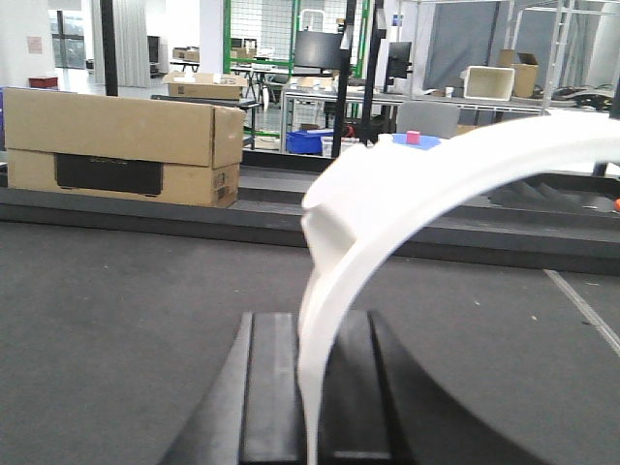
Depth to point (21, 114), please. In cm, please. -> 103.0
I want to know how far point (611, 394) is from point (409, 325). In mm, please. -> 286
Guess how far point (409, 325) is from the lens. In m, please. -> 0.787
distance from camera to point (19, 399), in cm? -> 59.5
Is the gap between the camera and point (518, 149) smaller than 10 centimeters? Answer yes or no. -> Yes.
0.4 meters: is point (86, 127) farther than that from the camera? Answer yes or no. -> Yes.
